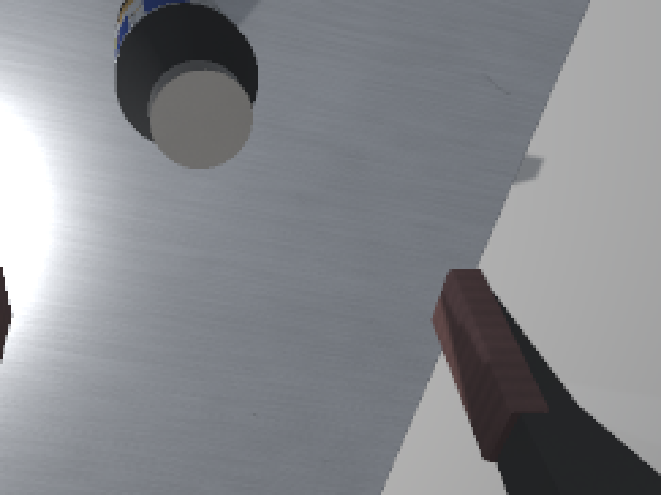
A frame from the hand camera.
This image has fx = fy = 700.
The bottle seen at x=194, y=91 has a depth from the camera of 19.3 cm.
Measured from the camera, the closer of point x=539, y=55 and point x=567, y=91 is point x=539, y=55.
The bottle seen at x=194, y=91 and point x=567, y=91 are 115.1 cm apart.
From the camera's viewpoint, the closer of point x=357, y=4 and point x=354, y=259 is point x=357, y=4.
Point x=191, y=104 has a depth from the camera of 19.5 cm.
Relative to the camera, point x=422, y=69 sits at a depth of 36.8 cm.
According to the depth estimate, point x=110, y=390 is 40.7 cm from the camera.
